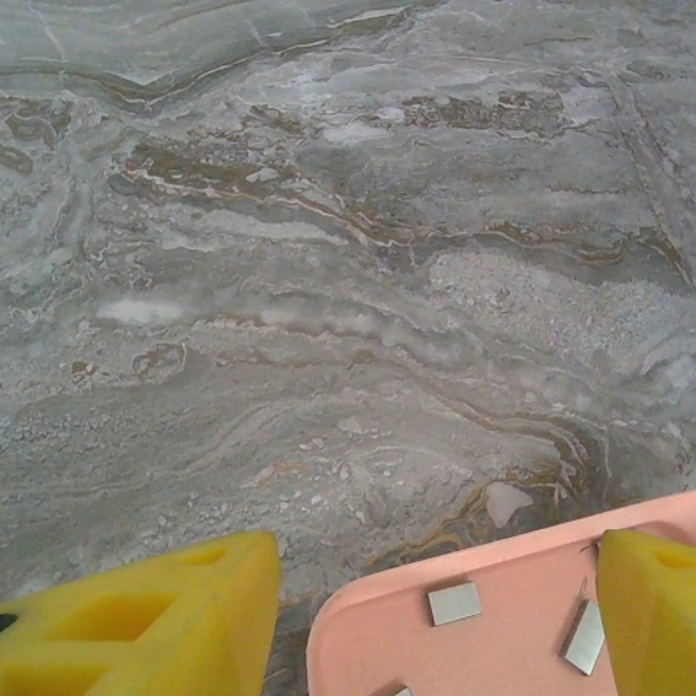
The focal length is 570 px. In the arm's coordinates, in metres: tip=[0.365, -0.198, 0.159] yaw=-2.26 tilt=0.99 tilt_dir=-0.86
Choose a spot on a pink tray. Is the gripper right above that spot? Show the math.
Pink tray: at (376, 644)
Spot straight below the gripper: (345, 623)
Offset right in the picture ~ 0.012 m
Offset up in the picture ~ -0.007 m
Picture right, in the arm's axes = (cos(yaw), sin(yaw)) = (cos(-2.26), sin(-2.26)) = (-0.636, -0.772)
Picture up, in the arm's axes = (-sin(yaw), cos(yaw)) = (0.772, -0.636)
Move = offset right * picture right + offset up * picture up = 0.012 * (-0.636, -0.772) + (-0.007) * (0.772, -0.636) = (-0.013, -0.005) m
New position = tip + move = (0.365, -0.198) + (-0.013, -0.005) = (0.352, -0.203) m
Length of the move = sqrt((-0.013)**2 + (-0.005)**2) = 0.014 m
Lined up (within 0.02 m)? 0.014 < 0.02, so yes
